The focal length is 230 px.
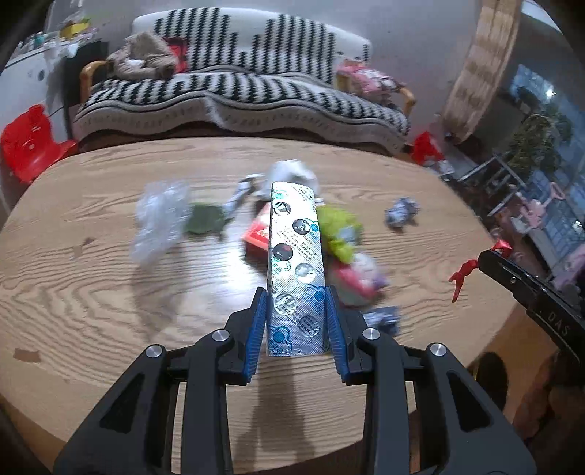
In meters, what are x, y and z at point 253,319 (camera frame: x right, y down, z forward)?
(-0.017, 0.036, 0.091)

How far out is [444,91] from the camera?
157.1cm

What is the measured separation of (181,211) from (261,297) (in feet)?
0.500

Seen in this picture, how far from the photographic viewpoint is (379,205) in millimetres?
395

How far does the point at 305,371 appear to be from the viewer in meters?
0.180

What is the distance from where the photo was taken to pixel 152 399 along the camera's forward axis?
43 millimetres

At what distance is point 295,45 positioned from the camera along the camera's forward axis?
3.315ft

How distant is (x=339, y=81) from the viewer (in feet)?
3.804

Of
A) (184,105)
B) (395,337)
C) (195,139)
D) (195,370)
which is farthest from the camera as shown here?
(184,105)

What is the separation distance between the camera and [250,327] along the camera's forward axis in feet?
0.281

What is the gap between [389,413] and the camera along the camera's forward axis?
42mm

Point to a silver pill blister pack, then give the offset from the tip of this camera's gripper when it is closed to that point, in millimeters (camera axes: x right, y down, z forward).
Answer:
(295, 256), offset (1, -23, -3)

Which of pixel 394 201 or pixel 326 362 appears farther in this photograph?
pixel 394 201

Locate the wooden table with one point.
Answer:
[91,292]

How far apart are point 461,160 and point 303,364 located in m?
2.824

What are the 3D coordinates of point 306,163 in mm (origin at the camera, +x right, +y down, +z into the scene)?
(27, -146, 435)

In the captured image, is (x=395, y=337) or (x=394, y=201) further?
(x=394, y=201)

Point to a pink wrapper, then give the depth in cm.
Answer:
(360, 278), 21.9 cm

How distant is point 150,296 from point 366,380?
0.701ft

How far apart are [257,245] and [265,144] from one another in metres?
0.301
